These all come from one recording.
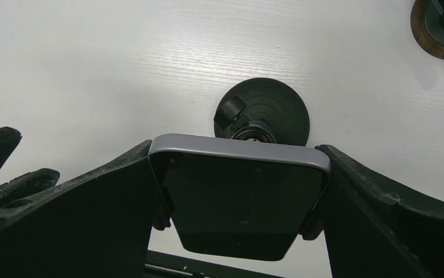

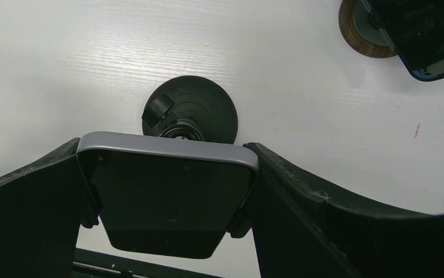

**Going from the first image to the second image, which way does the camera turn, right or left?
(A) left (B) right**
B

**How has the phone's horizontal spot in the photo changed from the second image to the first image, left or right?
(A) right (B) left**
A

